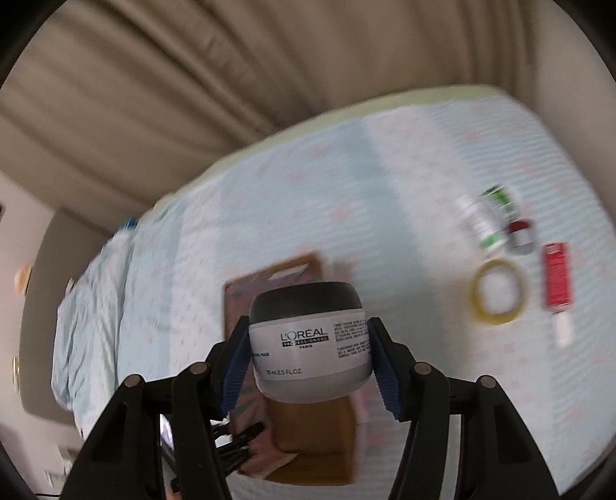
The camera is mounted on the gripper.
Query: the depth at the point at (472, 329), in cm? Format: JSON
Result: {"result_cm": 27.8}
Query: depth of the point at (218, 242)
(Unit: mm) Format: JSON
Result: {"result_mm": 548}
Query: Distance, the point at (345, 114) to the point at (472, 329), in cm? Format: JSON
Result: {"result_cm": 58.8}
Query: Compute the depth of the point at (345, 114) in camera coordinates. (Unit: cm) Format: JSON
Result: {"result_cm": 55.2}
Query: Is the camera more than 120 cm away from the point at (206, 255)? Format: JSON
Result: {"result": false}
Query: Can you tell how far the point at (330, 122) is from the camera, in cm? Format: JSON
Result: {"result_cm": 56.0}
